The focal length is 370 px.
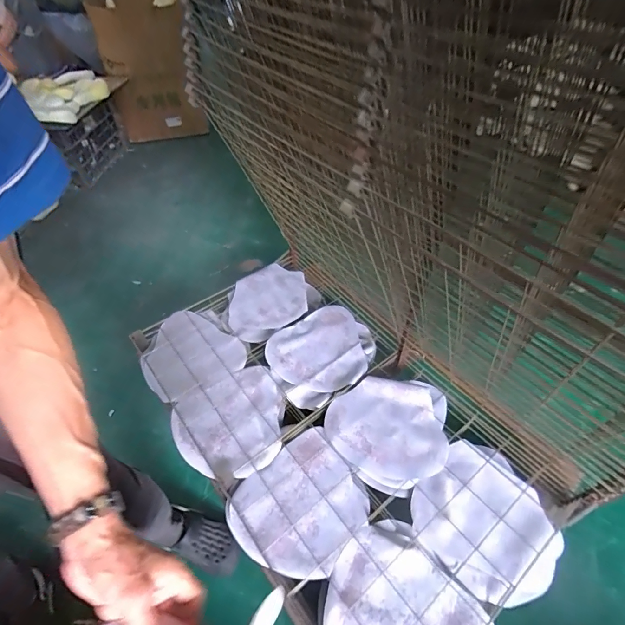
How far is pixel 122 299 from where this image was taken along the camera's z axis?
1910mm

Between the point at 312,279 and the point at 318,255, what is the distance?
0.26m

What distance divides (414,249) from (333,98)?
27.8 cm

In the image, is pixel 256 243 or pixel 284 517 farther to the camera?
pixel 256 243

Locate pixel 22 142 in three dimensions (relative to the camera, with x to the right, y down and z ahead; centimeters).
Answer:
(-20.6, -12.1, 26.2)

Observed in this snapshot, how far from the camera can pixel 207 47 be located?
0.83 m

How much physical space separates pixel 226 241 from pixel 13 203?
1.76 meters

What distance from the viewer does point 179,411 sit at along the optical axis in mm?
1093

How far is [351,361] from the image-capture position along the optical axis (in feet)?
3.96

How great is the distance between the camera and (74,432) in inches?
13.91

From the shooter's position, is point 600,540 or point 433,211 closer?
point 433,211

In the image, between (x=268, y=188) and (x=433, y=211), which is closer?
(x=433, y=211)

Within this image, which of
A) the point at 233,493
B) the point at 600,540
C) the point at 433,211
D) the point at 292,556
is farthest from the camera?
the point at 600,540

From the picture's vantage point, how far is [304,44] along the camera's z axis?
633 millimetres

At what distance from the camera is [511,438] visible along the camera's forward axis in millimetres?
1020

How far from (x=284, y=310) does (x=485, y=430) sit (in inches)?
29.59

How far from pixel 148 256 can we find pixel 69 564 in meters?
1.93

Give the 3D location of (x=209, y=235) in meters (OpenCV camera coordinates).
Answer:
(-0.584, -0.435, 2.079)

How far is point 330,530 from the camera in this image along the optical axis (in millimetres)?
901

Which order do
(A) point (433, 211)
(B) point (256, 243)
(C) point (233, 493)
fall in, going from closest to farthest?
1. (A) point (433, 211)
2. (C) point (233, 493)
3. (B) point (256, 243)

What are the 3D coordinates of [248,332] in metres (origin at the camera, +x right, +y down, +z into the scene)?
(-0.225, 0.069, 1.294)

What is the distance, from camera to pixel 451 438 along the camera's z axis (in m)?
1.03

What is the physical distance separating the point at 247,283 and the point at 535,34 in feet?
3.71
